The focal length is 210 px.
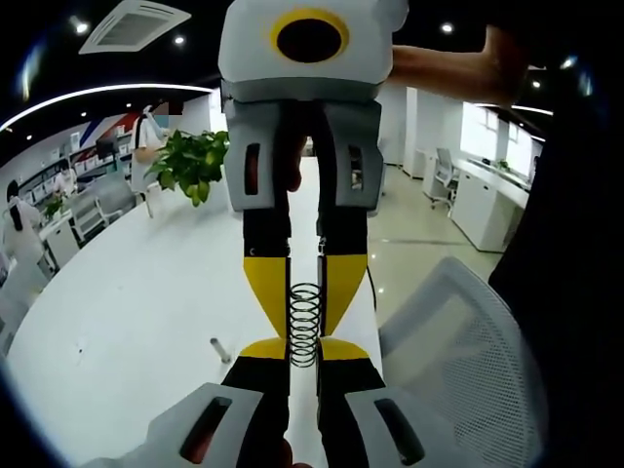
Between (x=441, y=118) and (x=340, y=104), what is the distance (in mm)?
5089

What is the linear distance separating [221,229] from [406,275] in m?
1.46

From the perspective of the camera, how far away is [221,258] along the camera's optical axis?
18.80 inches

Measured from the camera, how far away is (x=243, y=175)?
0.301ft

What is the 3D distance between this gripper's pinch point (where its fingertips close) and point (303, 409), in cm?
17.4

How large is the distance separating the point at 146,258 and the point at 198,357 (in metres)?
0.40

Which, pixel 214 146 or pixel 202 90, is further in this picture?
pixel 202 90

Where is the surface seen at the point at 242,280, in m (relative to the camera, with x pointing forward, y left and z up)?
(0.414, 0.136, -0.077)

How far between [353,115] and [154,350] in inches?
16.29

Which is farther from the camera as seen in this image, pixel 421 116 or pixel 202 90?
pixel 202 90

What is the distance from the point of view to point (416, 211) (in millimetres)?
2614

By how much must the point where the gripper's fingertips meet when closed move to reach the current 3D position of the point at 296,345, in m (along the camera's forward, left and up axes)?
(-0.006, 0.009, -0.001)

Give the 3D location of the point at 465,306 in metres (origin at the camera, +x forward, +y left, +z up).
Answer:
(0.188, -0.193, -0.077)

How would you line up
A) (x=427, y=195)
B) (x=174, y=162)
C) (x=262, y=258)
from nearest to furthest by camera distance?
(x=262, y=258), (x=174, y=162), (x=427, y=195)

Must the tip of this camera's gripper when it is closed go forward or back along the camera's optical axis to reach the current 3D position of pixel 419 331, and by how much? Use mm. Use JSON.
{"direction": "forward", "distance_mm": 131}

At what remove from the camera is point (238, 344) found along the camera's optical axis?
0.28 m

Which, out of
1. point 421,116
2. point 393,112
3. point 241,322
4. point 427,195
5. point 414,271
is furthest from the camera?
point 393,112

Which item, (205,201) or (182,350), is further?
(205,201)

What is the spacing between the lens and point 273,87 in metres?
0.07

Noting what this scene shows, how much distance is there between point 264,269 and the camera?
95 mm

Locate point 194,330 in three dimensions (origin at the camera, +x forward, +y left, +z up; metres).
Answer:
(0.300, 0.197, -0.151)

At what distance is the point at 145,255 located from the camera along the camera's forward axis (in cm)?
48.6

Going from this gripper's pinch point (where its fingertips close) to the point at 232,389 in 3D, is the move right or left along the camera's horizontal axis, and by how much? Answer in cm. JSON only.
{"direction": "left", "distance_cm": 2.8}

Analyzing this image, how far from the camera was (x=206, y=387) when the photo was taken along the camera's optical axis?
5.1 centimetres

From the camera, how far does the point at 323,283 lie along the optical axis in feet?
0.32

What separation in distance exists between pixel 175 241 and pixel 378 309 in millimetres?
1235

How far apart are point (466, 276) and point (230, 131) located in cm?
26.8
